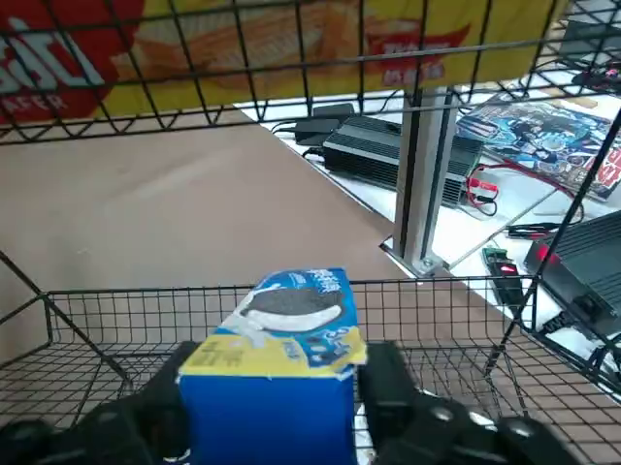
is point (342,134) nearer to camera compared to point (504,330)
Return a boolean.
False

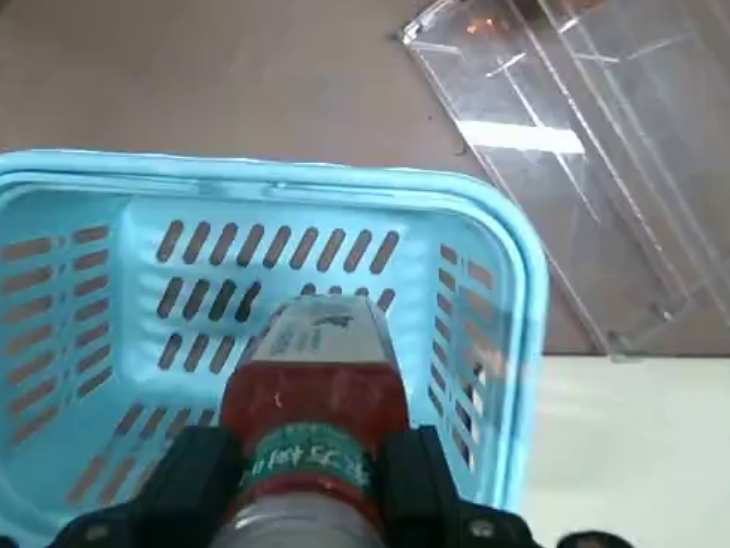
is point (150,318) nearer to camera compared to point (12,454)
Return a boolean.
False

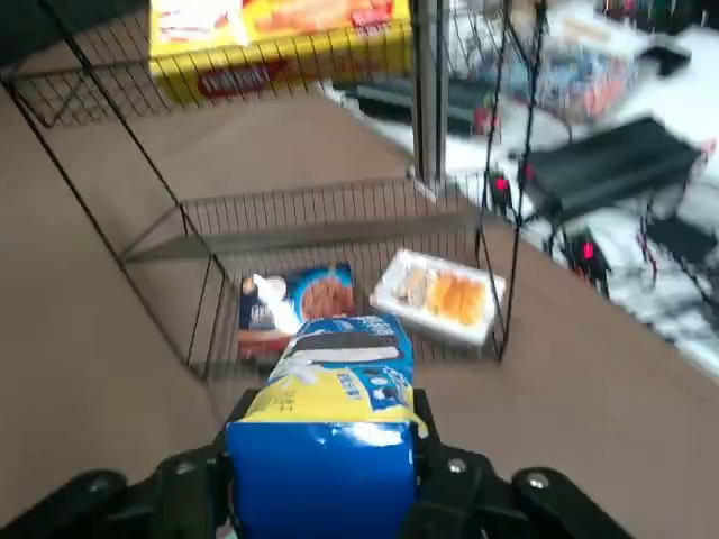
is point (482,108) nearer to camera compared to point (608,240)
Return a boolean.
False

